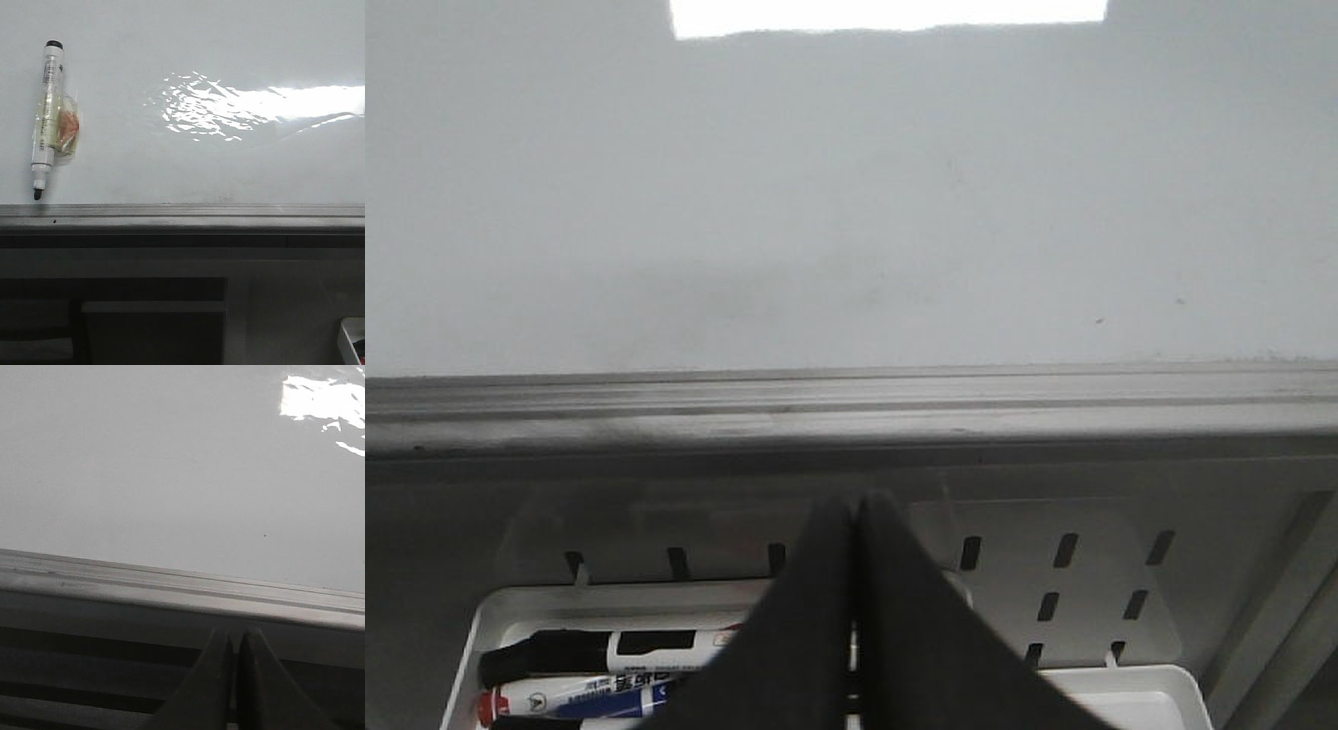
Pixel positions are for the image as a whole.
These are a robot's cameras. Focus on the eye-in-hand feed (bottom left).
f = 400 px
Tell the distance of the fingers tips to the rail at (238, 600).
about 8.0 cm
